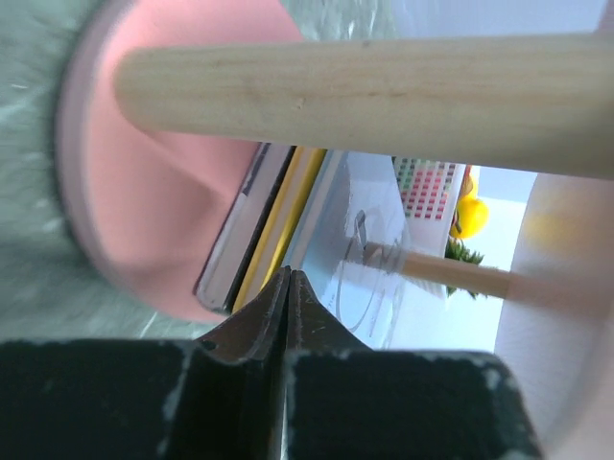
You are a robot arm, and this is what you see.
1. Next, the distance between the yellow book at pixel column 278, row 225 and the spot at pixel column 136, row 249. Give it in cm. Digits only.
6.6
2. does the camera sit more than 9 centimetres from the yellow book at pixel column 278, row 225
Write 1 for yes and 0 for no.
1
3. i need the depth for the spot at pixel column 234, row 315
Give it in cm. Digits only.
9.6
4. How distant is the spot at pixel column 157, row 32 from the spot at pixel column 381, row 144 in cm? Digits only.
10.4
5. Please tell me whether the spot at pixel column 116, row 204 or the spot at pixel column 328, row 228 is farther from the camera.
spot at pixel column 328, row 228
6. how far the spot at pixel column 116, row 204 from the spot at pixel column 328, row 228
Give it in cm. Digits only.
10.0
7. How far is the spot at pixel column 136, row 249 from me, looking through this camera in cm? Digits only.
15.6
